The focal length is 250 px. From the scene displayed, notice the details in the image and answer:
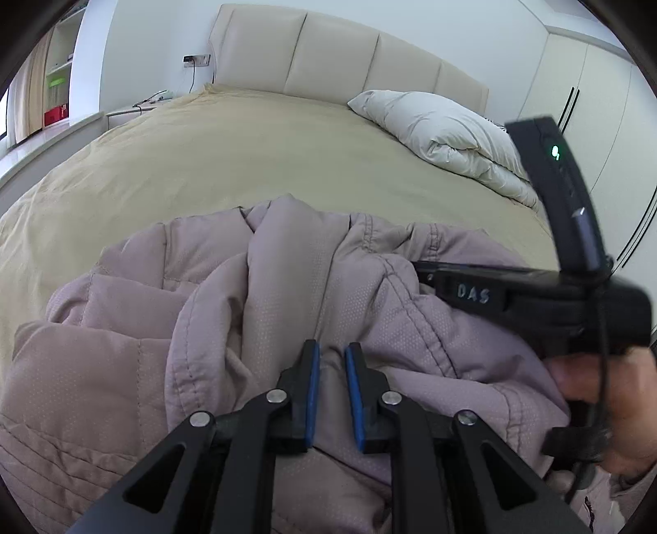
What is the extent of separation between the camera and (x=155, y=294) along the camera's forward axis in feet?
0.403

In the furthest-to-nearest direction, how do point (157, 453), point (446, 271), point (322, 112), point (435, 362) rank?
point (322, 112)
point (446, 271)
point (435, 362)
point (157, 453)

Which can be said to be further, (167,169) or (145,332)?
(167,169)

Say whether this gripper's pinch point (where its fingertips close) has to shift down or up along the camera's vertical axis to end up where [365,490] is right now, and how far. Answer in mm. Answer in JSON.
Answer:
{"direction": "down", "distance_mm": 58}

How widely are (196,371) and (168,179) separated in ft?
0.960

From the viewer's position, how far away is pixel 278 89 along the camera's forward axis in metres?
1.128

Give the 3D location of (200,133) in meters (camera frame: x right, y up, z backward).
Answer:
(-0.277, 0.325, -0.416)

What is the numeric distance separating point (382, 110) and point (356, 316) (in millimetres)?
1144

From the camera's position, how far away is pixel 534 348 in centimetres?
10.6

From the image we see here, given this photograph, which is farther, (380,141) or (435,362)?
(380,141)

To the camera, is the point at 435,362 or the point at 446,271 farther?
the point at 446,271

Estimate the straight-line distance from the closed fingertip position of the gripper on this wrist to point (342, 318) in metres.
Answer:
0.019

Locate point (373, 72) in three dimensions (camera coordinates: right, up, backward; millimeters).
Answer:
(262, 1285, -1096)

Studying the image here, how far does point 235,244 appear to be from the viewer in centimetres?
17.3

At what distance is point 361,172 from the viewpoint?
441mm

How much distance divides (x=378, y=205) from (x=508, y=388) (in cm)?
30.6

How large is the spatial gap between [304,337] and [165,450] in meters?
0.087

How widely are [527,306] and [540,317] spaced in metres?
0.010

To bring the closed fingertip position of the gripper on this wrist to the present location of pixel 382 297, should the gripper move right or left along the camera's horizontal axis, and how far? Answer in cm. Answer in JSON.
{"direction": "right", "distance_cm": 3.1}

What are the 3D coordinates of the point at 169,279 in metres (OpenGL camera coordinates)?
(-0.105, 0.004, -0.141)

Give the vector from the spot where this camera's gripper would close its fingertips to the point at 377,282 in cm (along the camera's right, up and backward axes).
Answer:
(2.8, 3.6, -1.7)

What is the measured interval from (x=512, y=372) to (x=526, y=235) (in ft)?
2.166

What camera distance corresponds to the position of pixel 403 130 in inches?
31.23

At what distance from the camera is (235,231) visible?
0.181 meters

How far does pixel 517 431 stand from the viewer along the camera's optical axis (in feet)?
0.262

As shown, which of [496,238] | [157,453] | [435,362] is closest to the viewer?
[157,453]

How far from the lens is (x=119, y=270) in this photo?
0.406 ft
